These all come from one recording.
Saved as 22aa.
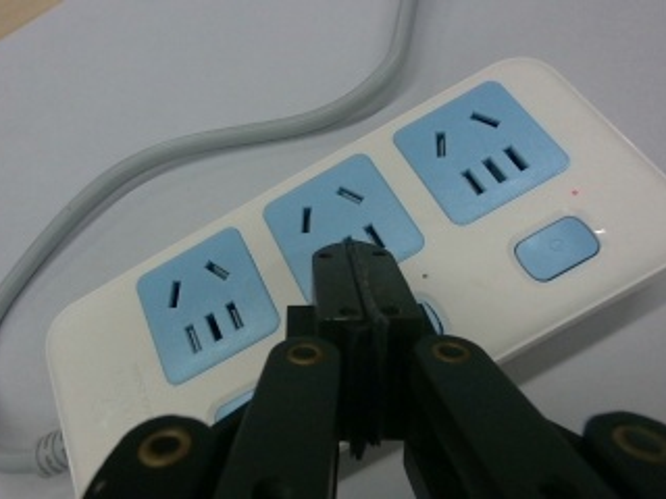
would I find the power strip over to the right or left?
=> Right.
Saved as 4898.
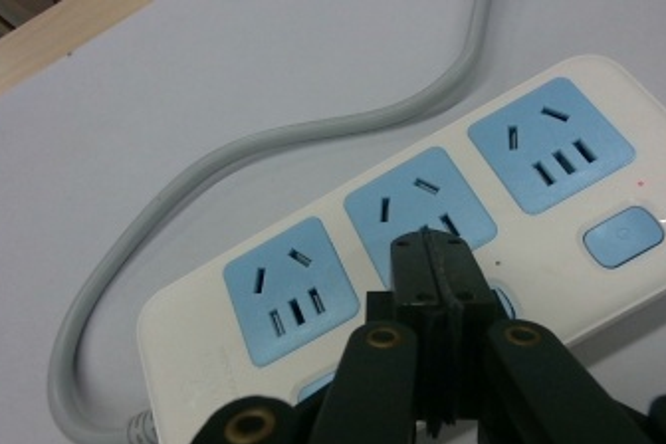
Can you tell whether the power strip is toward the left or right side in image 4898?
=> Right.
